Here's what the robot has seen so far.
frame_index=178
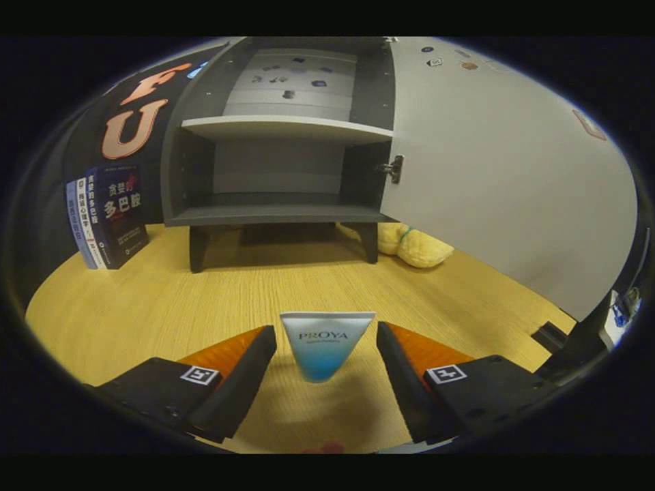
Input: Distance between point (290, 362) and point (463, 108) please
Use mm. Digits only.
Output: 469
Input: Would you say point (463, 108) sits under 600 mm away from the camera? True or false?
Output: True
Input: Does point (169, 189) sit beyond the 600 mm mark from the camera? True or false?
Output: False
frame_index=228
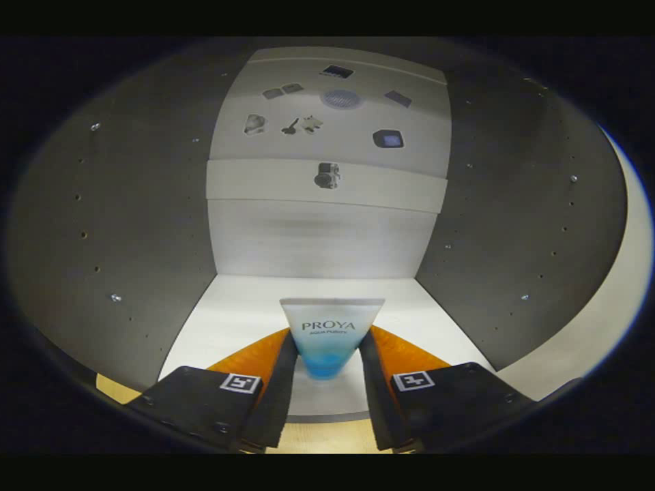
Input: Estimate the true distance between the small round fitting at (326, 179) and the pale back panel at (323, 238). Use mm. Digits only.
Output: 115
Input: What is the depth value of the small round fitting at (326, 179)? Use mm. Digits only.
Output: 340
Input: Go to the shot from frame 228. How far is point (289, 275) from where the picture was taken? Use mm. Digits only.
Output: 401
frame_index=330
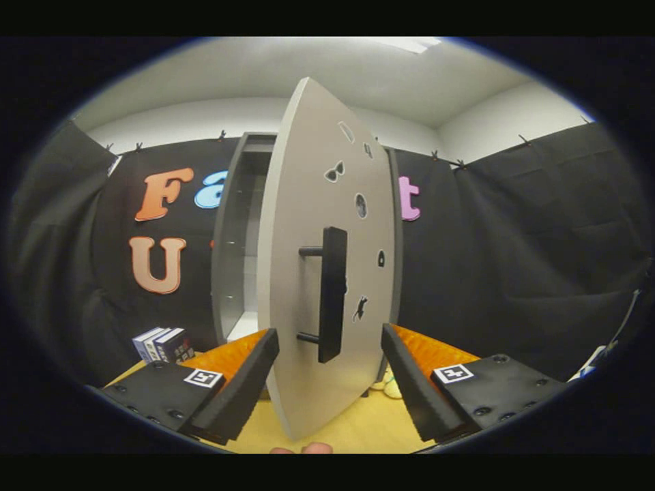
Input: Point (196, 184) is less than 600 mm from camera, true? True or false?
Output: False
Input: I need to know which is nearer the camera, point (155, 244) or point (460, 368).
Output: point (460, 368)
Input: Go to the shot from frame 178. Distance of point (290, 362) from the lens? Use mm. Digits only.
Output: 221
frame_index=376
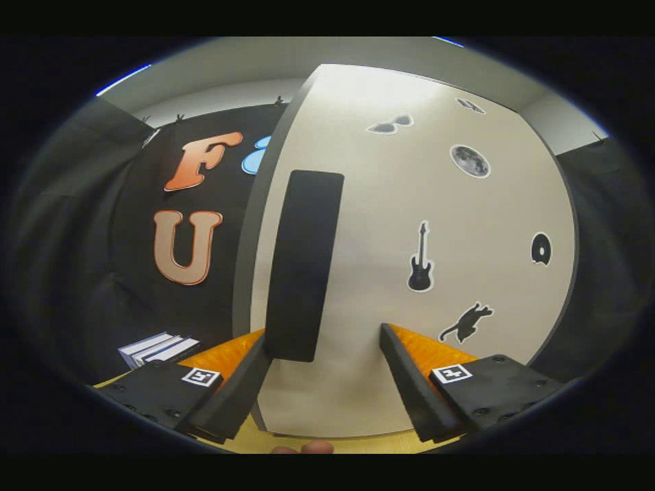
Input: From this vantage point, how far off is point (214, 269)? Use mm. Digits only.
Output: 681
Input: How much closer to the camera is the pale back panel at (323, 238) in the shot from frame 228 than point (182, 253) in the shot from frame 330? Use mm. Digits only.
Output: 465
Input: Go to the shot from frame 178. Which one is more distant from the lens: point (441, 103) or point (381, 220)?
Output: point (381, 220)
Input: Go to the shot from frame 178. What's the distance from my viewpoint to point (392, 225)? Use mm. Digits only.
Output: 519
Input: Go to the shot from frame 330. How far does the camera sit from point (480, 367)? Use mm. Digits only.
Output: 67
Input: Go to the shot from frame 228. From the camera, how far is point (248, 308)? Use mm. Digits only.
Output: 298
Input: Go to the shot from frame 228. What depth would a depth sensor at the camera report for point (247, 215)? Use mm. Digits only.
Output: 346
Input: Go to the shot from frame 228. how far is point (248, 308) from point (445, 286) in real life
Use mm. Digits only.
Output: 313
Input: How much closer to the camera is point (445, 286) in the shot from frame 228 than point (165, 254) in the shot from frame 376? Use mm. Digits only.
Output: 348
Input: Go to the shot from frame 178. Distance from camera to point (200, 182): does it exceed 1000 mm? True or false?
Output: False
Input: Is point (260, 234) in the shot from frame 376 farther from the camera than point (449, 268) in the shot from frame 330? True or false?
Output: False
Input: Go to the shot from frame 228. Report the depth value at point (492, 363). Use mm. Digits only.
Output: 183
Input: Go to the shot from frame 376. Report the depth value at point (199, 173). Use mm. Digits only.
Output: 742
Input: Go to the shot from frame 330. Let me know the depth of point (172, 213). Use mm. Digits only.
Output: 873
